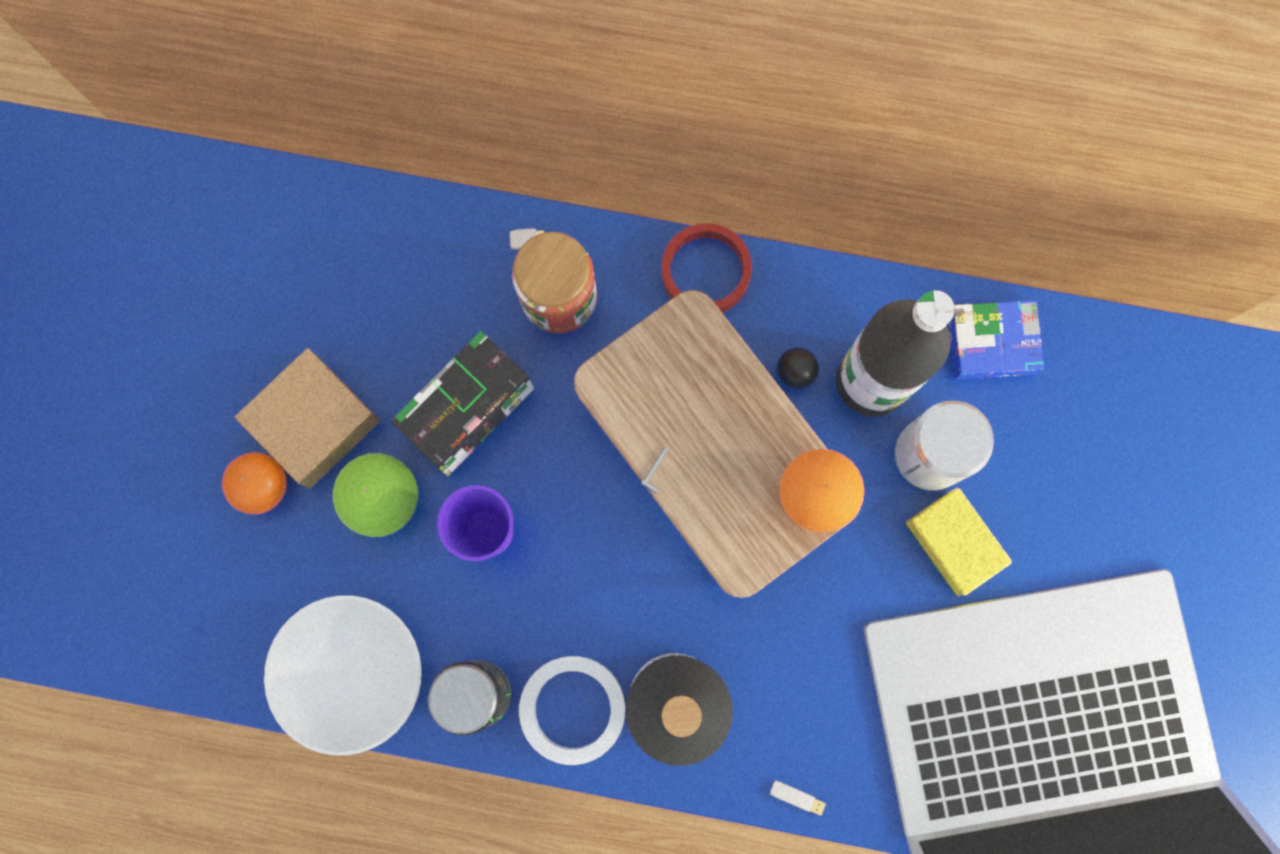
Find the distance between the jar at column 555, row 282 and the camera. Use a full sentence.
Answer:
The depth at the jar at column 555, row 282 is 1.25 m.
In this picture, how far from the camera is the bottle at column 678, row 709? Use a full sentence.
Answer:
Seen from the camera, the bottle at column 678, row 709 lies at a depth of 1.00 m.
what depth is the box at column 307, row 419 at
Use a full sentence.
Answer:
The distance from the camera to the box at column 307, row 419 is 1.30 m.
